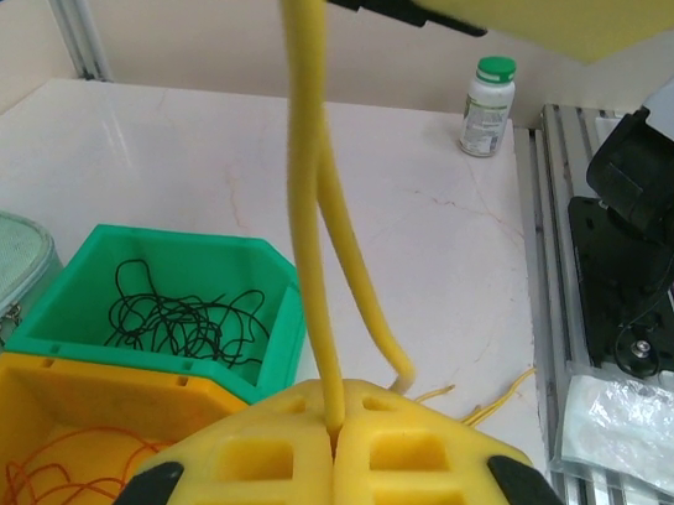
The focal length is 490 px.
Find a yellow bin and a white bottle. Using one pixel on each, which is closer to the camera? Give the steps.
Yellow bin: pixel (5, 395), depth ≈ 29.6 cm
White bottle: pixel (487, 104), depth ≈ 53.7 cm
Comparison: 29.6 < 53.7
Closer to the camera: yellow bin
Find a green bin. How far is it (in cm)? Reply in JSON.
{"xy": [283, 340], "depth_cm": 35.1}
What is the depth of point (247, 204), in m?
0.528
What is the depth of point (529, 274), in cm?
45.3
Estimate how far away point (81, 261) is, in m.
0.362
